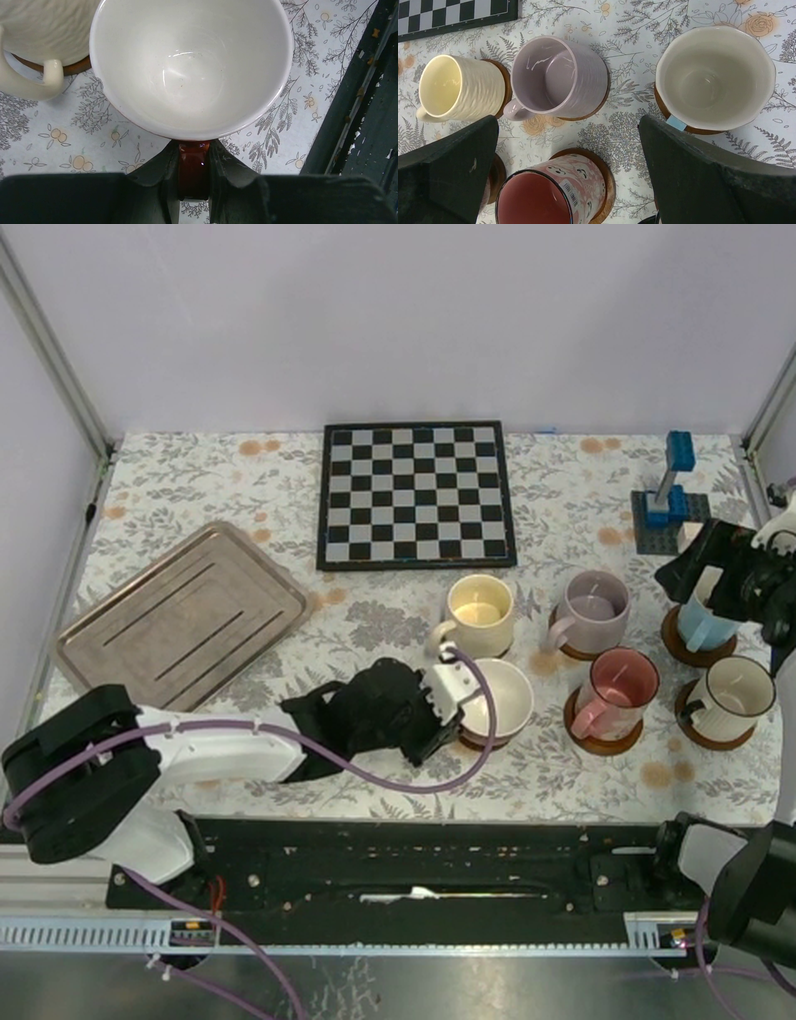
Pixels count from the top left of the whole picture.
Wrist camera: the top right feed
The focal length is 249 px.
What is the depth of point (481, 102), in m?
0.36
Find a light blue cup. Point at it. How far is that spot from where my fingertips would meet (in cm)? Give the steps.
Where the fingertips would meet: pixel (568, 119), depth ≈ 14.9 cm
Light blue cup: pixel (714, 77), depth ≈ 28.2 cm
Forward = object depth - fingertip depth = 28.2 - 14.9 = 13.3 cm
Right of the fingertips ≈ 16.6 cm
Down from the fingertips ≈ -3.1 cm
Straight-line distance = √(forward² + right² + down²) = √(13.3² + 16.6² + (-3.1)²) = 21.5 cm
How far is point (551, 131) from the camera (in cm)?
37.8
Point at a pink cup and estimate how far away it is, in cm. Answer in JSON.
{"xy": [547, 192], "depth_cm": 24.8}
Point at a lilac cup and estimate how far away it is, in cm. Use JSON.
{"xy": [556, 77], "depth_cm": 37.5}
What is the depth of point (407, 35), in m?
0.51
